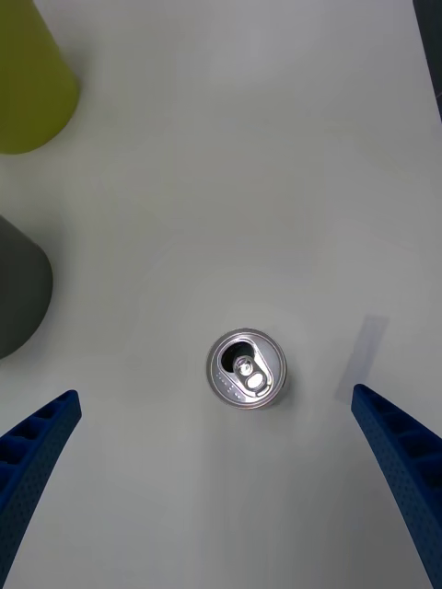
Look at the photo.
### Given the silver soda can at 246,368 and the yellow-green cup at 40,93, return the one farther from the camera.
the yellow-green cup

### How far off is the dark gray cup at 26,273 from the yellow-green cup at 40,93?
~9.0 in

